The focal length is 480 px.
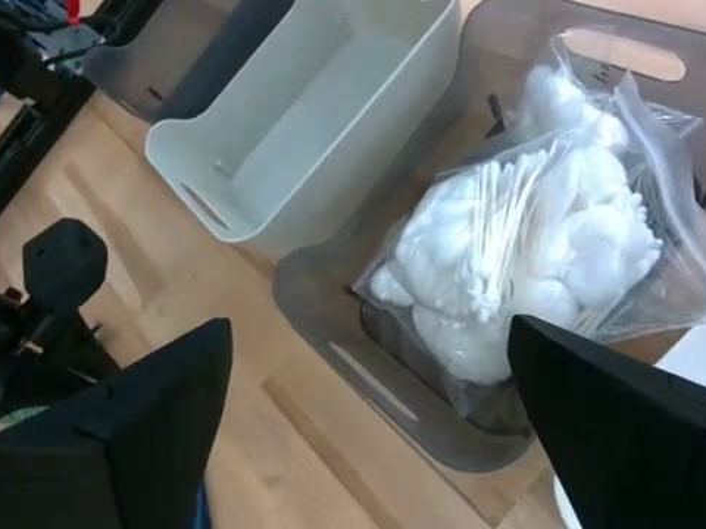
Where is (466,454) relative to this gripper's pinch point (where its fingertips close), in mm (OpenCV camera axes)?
(39, 58, 83)

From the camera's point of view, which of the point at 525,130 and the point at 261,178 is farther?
the point at 261,178

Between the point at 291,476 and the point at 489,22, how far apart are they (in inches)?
10.86

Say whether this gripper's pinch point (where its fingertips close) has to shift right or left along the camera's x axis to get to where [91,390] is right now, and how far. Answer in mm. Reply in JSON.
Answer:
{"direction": "left", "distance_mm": 46}

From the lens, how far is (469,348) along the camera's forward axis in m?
0.242

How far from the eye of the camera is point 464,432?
0.787ft

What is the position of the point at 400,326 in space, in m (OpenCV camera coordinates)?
(0.027, 0.036, 0.279)

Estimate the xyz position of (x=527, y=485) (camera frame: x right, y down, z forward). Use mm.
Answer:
(85, 108, 237)

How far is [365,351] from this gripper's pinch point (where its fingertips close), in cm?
17.2

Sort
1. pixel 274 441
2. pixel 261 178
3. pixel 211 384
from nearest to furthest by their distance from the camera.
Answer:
pixel 211 384 → pixel 274 441 → pixel 261 178

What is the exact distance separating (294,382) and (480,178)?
0.170m

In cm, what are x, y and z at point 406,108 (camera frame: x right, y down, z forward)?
(3.0, -8.7, 26.7)

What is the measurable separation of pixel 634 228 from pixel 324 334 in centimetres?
14.1

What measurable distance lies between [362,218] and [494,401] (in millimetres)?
129

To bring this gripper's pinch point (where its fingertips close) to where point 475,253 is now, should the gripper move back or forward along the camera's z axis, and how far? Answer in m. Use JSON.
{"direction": "forward", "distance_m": 0.100}

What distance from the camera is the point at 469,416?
0.825 feet

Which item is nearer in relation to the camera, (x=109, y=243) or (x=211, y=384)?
(x=211, y=384)

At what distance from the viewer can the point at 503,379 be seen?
0.785ft

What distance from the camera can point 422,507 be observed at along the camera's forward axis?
0.253 meters

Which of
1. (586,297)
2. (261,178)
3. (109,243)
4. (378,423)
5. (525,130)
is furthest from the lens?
(109,243)

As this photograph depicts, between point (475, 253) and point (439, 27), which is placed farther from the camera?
point (439, 27)

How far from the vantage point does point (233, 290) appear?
13.89 inches

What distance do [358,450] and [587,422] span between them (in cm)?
21.4

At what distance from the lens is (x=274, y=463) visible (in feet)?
0.967

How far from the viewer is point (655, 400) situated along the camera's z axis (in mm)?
68

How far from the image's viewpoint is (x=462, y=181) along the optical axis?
0.794 ft

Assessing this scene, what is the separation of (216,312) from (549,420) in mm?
294
